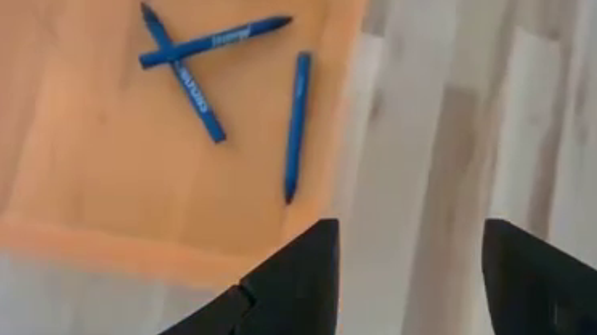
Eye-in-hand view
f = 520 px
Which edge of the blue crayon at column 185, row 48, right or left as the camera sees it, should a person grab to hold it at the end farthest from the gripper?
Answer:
left
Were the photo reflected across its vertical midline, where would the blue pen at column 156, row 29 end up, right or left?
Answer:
right
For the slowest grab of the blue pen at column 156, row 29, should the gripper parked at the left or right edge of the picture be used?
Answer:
right
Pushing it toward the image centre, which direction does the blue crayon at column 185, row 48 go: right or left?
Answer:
right
